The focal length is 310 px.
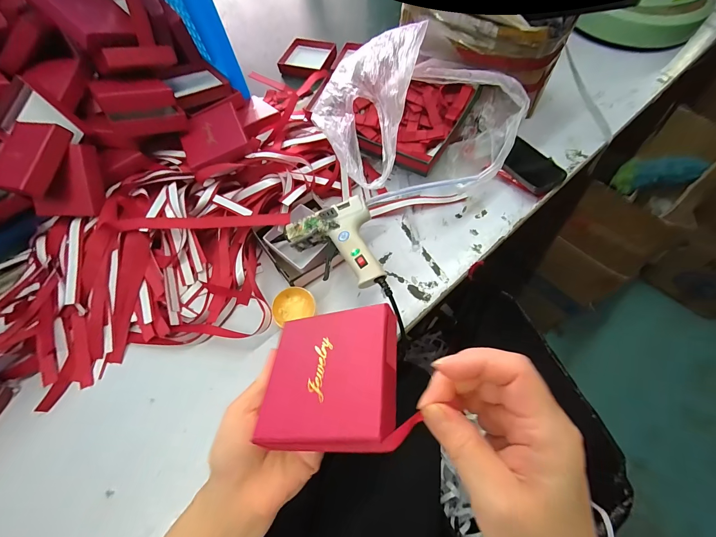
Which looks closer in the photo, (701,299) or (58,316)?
(58,316)

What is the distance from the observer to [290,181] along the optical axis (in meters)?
0.432

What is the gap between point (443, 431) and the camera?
0.165 metres

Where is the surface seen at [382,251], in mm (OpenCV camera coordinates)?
(35, -24, 439)

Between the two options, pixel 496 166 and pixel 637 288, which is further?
pixel 637 288

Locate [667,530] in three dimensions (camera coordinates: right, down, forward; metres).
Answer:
(0.911, 0.774, 0.926)

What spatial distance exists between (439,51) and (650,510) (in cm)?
139.4

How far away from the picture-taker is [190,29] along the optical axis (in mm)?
484

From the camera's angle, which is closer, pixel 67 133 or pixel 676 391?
pixel 67 133

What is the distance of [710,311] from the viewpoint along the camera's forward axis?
3.414 ft

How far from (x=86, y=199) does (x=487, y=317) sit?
0.791 metres

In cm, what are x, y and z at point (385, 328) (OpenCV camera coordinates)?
(1.8, 4.1, 21.2)

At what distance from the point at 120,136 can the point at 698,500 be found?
1.656m

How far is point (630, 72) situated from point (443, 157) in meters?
0.454

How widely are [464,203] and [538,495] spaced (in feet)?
1.289

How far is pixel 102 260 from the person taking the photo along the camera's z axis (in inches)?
16.00

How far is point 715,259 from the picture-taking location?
96.5 cm

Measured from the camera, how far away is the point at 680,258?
102.9 centimetres

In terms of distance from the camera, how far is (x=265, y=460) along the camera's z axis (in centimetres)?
21.7

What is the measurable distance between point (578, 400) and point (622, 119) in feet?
1.690

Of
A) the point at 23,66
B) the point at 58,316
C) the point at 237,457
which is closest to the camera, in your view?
the point at 237,457

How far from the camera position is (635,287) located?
3.805ft

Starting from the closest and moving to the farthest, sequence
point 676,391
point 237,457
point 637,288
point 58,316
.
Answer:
point 237,457, point 58,316, point 676,391, point 637,288
